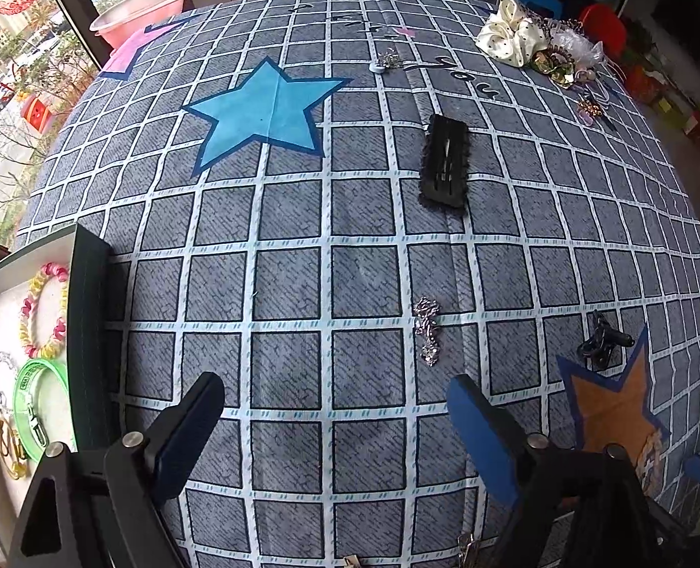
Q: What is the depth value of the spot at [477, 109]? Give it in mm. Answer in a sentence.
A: The spot at [477, 109] is at a depth of 195 mm.
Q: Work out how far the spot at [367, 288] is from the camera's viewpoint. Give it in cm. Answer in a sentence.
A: The spot at [367, 288] lies at roughly 15.3 cm from the camera.
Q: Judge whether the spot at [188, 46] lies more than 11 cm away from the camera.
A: yes
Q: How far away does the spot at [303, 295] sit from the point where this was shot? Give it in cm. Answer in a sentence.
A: The depth of the spot at [303, 295] is 15.0 cm.
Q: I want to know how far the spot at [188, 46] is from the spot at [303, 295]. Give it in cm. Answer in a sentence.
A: The spot at [188, 46] and the spot at [303, 295] sit about 32.4 cm from each other.
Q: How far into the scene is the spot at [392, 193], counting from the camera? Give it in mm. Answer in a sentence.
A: In camera coordinates, the spot at [392, 193] has a depth of 170 mm.
